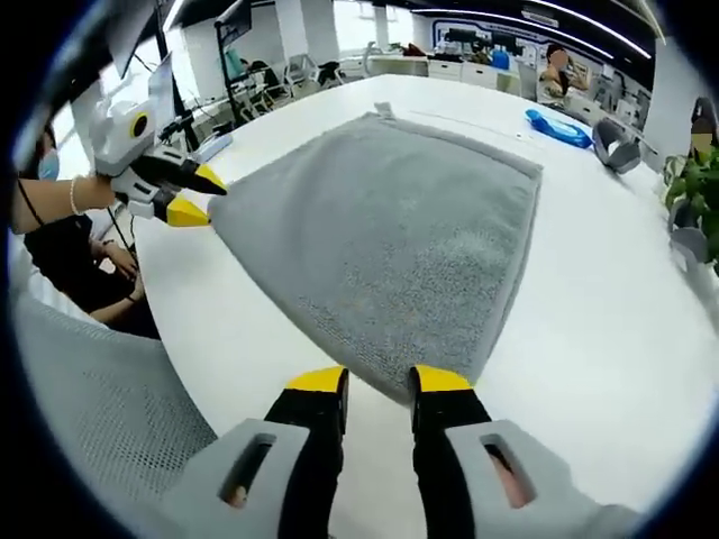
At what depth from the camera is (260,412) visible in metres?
0.122

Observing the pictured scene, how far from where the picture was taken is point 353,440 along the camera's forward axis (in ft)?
0.363

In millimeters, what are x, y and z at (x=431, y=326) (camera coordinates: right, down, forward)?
(40, 43, 153)

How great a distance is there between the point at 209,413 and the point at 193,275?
0.145 meters

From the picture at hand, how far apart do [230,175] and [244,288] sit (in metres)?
0.253

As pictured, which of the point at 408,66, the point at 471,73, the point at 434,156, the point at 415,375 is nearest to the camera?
the point at 415,375

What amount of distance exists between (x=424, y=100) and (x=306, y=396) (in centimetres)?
66.0

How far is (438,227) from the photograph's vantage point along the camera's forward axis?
0.208 metres

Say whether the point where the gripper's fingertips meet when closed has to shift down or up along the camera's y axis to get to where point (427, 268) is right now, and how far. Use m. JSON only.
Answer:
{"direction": "up", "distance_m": 0.050}

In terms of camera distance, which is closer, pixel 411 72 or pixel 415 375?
pixel 415 375

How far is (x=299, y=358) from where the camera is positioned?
14.5 cm

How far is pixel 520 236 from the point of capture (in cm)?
19.5

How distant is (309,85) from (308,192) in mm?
4006

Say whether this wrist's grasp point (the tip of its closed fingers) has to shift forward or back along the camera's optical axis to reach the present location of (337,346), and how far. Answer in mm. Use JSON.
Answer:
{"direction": "forward", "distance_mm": 22}

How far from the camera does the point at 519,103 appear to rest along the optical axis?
0.565 metres

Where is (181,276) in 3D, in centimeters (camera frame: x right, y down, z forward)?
(-21.1, 1.6, 20.0)

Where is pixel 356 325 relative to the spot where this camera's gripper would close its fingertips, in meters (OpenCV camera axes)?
(-0.022, -0.012, 0.030)

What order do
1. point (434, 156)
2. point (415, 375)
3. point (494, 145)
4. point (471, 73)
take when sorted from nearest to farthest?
point (415, 375), point (434, 156), point (494, 145), point (471, 73)

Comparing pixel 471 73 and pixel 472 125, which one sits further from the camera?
pixel 471 73

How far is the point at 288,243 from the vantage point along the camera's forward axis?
211 mm

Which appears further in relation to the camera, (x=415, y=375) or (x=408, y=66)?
(x=408, y=66)

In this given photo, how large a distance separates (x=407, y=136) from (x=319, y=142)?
145mm

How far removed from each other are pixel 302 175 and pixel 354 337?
0.740 ft

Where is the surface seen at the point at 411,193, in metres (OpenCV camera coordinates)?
(0.042, -0.072, 0.243)

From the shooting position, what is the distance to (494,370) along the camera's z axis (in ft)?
0.421

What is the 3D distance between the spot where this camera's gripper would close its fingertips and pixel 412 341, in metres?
0.025

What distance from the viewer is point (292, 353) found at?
14.8 centimetres
